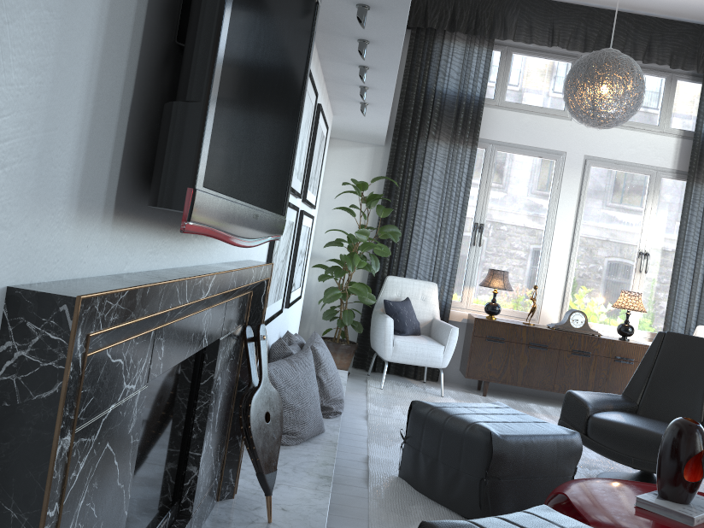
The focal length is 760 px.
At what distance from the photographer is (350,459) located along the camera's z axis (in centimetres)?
367

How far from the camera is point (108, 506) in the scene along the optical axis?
121 cm

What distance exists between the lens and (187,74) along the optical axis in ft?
3.56

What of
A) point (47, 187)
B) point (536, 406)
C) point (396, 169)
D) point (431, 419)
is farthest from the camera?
point (396, 169)

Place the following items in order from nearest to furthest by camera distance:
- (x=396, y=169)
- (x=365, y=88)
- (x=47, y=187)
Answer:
(x=47, y=187)
(x=365, y=88)
(x=396, y=169)

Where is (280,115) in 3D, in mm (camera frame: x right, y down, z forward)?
(-170, -354, 1805)

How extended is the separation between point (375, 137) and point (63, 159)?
5.20 metres

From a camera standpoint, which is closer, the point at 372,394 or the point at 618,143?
the point at 372,394

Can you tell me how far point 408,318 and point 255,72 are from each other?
453cm

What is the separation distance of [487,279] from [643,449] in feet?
8.22

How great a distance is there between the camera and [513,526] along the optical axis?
194 cm

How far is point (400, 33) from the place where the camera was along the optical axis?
9.90 ft

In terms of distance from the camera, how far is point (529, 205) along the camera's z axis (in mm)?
6414

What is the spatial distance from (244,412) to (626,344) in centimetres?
442

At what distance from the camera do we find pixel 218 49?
3.48 feet

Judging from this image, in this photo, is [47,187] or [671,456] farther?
[671,456]

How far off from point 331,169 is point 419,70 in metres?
1.11

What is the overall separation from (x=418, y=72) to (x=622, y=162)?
190cm

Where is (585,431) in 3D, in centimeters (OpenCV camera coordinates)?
(119, 85, 386)

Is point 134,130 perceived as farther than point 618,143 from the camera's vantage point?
No

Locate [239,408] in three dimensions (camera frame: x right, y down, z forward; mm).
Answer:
(-333, 429, 2266)

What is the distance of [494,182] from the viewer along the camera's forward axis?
642 cm

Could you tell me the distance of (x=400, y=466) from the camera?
3450 mm
